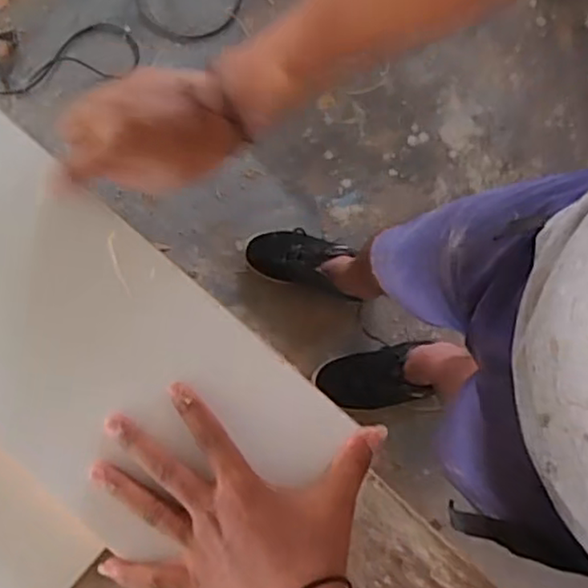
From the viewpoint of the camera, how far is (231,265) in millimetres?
1271

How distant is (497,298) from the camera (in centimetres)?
56.6

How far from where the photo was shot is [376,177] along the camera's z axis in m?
1.317

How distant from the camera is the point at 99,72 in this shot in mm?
1274

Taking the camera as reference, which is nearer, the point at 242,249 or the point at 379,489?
the point at 379,489

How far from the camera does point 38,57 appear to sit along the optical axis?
1301 millimetres

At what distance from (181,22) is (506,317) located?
1029 mm

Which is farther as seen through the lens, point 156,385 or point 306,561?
point 156,385

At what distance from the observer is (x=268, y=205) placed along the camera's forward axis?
1.292 meters

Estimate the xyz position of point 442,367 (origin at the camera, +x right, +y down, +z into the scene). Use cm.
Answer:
(25.4, 12.4, 115.5)

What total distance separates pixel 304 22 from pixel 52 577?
381mm

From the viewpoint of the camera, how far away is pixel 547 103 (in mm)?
1371

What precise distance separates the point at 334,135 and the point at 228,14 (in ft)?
1.154

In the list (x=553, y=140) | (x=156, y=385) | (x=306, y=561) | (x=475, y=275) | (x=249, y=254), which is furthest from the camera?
(x=553, y=140)

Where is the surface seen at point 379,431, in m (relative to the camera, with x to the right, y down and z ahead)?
(0.054, 0.088, 0.432)

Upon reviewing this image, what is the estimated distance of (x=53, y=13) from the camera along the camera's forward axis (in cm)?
131.1

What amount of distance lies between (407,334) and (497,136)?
465 millimetres

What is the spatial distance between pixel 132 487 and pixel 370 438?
0.153 metres

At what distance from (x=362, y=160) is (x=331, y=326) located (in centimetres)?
35.5

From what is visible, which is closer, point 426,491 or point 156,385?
point 156,385

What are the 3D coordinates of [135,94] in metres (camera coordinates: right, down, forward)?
(-0.101, -0.127, 0.390)

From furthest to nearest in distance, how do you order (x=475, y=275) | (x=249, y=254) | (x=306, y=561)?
1. (x=249, y=254)
2. (x=475, y=275)
3. (x=306, y=561)

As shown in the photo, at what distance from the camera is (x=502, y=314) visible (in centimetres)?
55.6
